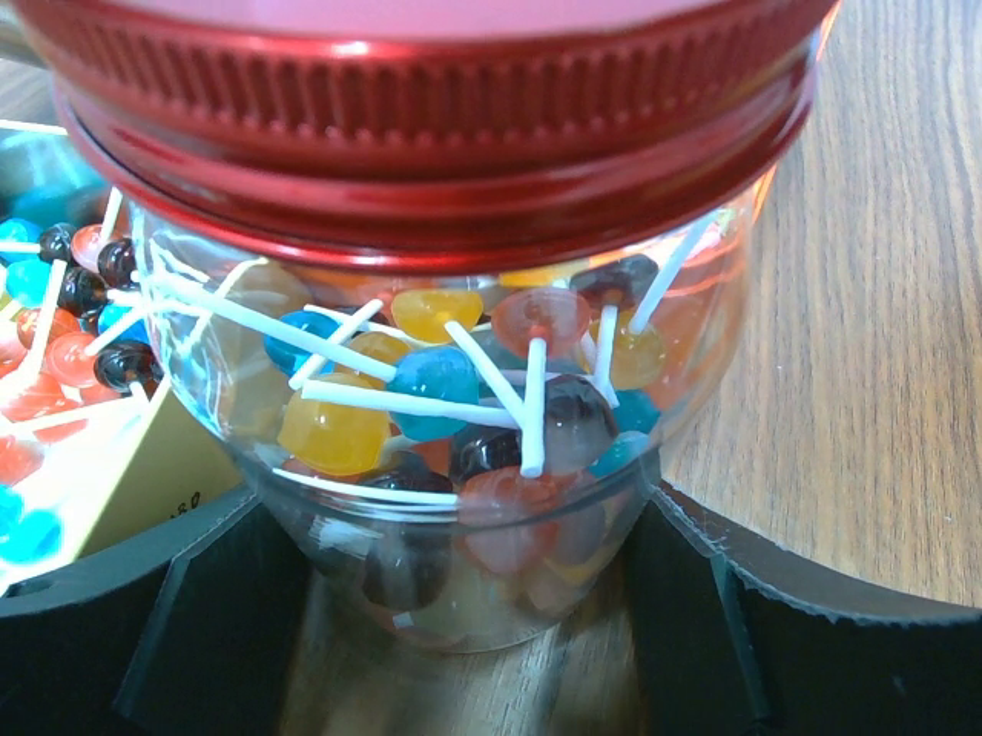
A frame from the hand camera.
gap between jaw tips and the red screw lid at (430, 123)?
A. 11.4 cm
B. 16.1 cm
A. 11.4 cm
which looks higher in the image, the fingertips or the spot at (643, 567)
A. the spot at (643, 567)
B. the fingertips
B. the fingertips
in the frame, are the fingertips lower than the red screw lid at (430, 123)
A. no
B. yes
B. yes
